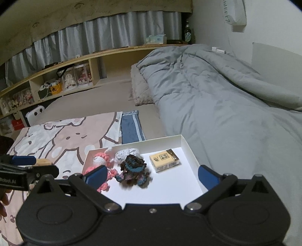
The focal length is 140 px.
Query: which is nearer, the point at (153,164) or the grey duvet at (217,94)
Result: the point at (153,164)
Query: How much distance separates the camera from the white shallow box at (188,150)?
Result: about 0.405 m
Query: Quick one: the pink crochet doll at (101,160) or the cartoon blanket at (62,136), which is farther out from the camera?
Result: the cartoon blanket
